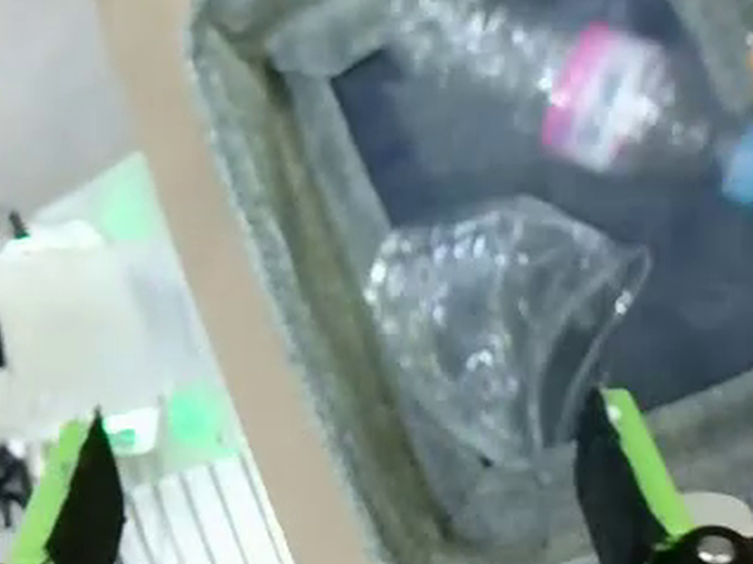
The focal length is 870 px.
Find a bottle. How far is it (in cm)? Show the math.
Location: (605, 98)
Edge pixels: (566, 158), (615, 27)
Span in the image = √((615 − 566)² + (158 − 27)²) = 140 px
Real span ≈ 6.2 cm
Distance from the camera = focal length × real span / span in the image = 870 × 6.2 / 140 = 38.5 cm
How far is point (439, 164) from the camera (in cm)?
40.0
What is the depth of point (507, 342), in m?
0.381
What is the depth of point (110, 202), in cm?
66.8
